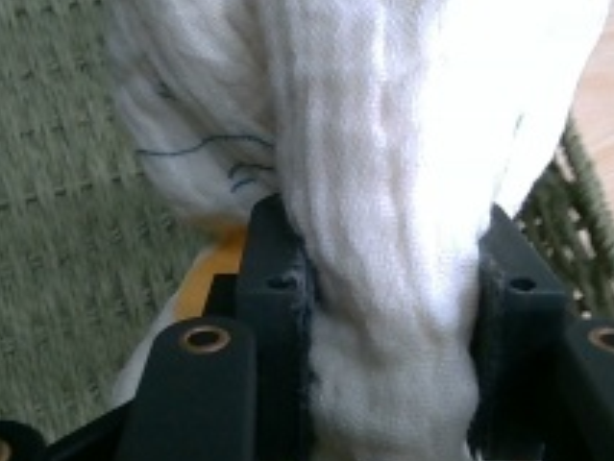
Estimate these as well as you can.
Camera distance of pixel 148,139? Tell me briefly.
Estimated at 0.113 metres.
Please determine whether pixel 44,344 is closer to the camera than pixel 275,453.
no
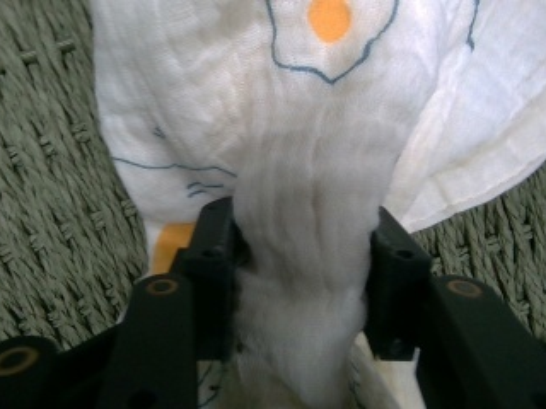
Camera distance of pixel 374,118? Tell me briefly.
Estimated at 0.083 metres.
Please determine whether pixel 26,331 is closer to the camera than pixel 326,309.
no
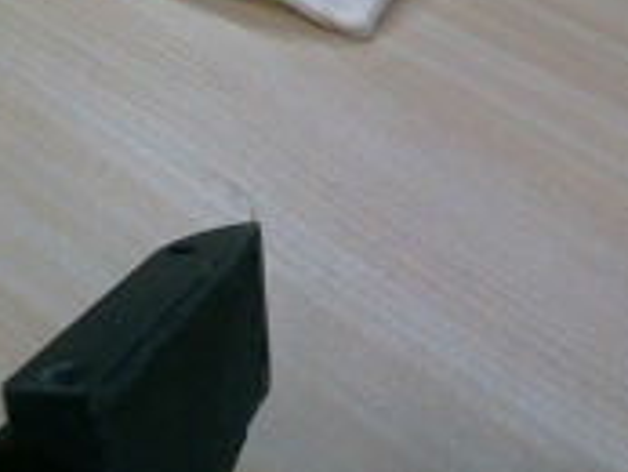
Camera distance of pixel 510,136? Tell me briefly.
Estimated at 0.158 metres.
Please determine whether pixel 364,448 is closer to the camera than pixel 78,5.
yes
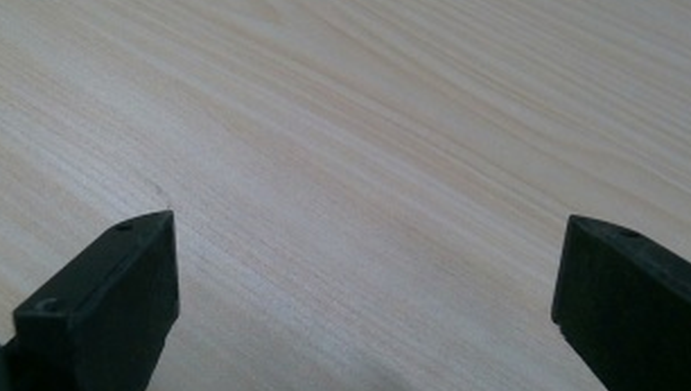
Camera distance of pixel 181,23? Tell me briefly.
Estimated at 0.179 metres.
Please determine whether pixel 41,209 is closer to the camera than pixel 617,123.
yes
